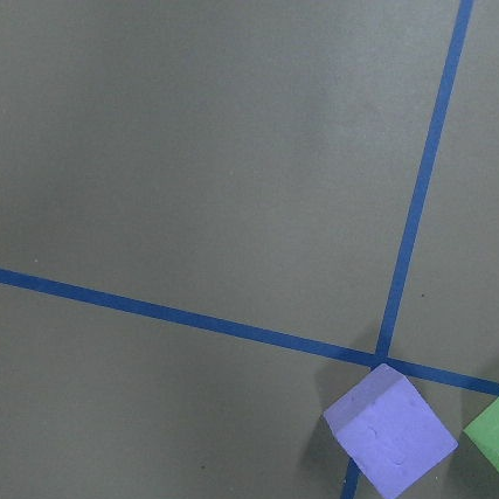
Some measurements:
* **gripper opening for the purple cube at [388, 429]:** 8 cm
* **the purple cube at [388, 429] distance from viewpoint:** 35 cm
